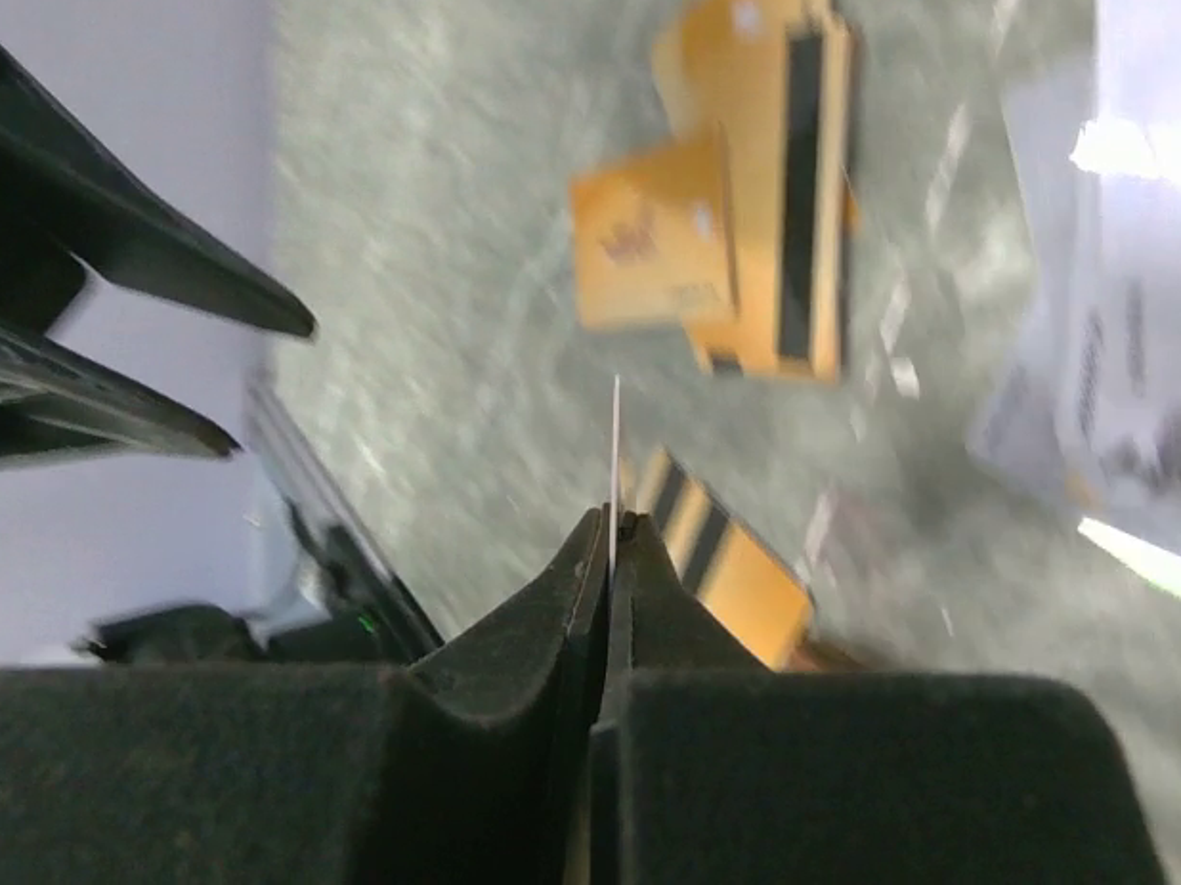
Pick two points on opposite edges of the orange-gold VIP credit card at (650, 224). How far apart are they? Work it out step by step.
True size ≈ 5.3 cm
Opposite edges: (645, 154), (658, 323)
Size in the image = √((658 − 645)² + (323 − 154)²) = 169 px
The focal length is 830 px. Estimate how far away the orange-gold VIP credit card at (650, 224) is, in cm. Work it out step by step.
Distance from the camera = focal length × true size / size in the image = 830 × 5.3 / 169 = 26.0 cm
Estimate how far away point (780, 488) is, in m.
0.240
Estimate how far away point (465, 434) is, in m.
0.395
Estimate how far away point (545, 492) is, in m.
0.344
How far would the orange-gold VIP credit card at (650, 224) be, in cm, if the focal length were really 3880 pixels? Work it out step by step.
Distance from the camera = focal length × true size / size in the image = 3880 × 5.3 / 169 = 121.7 cm
